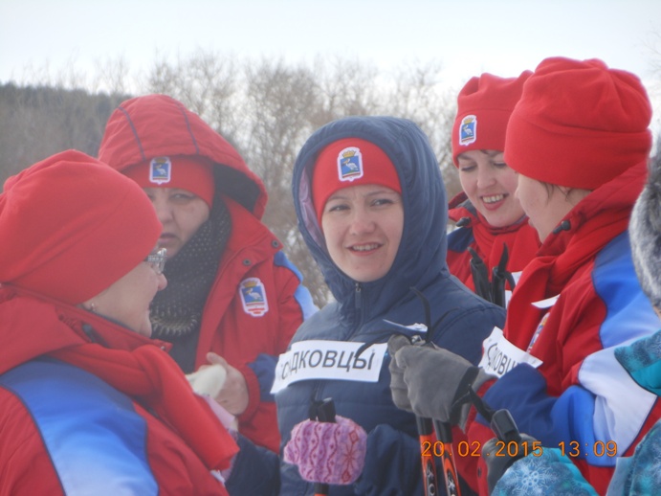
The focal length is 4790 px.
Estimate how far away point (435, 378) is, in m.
6.45
